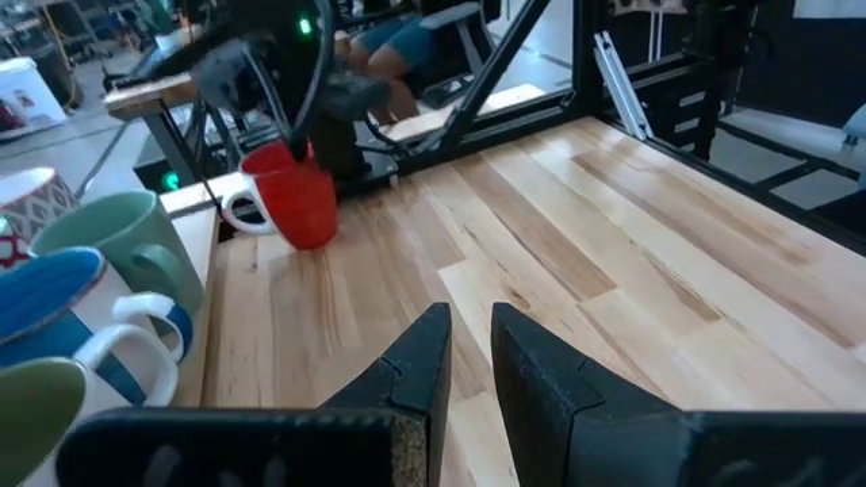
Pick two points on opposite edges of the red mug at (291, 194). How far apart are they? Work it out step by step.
Actual span: about 9.8 cm
Endpoints: (244, 179), (335, 208)
Apparent span = sqrt((335 - 244)^2 + (208 - 179)^2) = 96 px
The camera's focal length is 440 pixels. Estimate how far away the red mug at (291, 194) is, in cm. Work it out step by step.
Distance from the camera = focal length * actual span / apparent span = 440 * 9.8 / 96 = 44.9 cm
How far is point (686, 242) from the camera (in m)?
0.400
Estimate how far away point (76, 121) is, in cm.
427.0
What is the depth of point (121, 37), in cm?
474.8
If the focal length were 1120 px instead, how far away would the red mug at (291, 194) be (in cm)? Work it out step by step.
Distance from the camera = focal length * actual span / apparent span = 1120 * 9.8 / 96 = 114.3 cm
